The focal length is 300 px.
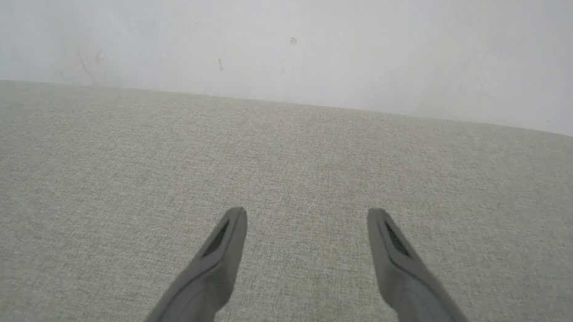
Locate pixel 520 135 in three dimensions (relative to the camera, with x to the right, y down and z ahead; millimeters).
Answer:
(261, -29, 320)

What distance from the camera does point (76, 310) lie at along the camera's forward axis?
14.1cm

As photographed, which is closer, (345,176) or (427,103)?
(345,176)

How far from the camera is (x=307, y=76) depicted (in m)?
0.489

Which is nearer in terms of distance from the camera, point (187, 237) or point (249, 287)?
point (249, 287)

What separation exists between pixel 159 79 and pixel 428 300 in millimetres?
573

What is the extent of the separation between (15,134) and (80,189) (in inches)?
4.83

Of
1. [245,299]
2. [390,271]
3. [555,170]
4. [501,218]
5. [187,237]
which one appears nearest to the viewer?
[390,271]

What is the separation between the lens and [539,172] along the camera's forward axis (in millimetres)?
250

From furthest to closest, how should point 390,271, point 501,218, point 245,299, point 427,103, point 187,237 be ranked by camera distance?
point 427,103
point 501,218
point 187,237
point 245,299
point 390,271

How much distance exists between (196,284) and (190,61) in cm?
50.3

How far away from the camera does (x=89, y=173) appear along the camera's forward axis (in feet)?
0.731

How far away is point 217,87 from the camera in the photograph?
53.5 centimetres

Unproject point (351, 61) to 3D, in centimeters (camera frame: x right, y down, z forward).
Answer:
(9.8, -15.0, 46.1)

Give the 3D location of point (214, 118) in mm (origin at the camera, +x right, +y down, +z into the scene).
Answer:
(-73, -42, 316)

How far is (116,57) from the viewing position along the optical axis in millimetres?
544

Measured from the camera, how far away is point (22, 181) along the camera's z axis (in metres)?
0.214

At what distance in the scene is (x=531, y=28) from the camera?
0.384m

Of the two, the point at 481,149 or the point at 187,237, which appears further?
the point at 481,149

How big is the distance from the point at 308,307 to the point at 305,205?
0.233 ft

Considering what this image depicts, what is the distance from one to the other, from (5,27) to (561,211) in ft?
2.712

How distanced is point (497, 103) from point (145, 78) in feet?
1.909

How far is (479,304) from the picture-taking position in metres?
0.144
